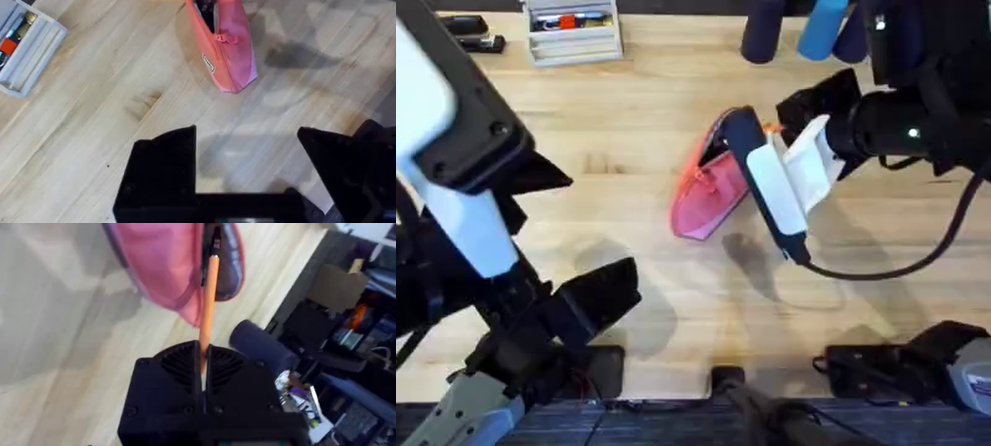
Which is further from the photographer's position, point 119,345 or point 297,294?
point 297,294

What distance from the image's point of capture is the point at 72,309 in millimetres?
245

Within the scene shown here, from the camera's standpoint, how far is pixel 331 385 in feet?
10.139

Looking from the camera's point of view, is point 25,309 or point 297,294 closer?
point 25,309

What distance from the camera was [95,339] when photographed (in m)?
0.282

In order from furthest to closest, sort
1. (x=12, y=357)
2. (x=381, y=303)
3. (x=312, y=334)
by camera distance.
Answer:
(x=381, y=303)
(x=312, y=334)
(x=12, y=357)

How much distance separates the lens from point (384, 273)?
310.5 centimetres

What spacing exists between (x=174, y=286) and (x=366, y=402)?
11.232 ft

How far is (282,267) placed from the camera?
491mm

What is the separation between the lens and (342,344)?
11.459 feet

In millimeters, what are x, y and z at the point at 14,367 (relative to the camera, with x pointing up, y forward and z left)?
(-38, 236, 194)

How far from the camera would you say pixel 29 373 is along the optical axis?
24.9 cm

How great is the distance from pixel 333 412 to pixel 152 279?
3.555 m

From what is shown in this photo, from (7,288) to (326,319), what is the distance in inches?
118.90

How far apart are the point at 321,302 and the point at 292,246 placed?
277.7 centimetres

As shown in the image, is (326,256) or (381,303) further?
(381,303)

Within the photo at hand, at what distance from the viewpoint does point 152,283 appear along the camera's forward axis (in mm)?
234

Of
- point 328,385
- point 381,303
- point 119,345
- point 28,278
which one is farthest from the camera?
point 381,303

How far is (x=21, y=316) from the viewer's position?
217 millimetres

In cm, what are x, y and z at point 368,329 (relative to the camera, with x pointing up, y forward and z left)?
(2.1, 353.2, -262.1)

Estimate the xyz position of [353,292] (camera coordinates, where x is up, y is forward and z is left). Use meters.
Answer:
(0.460, 2.655, -1.788)

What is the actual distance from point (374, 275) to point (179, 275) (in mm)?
3906

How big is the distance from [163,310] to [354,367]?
7.708ft
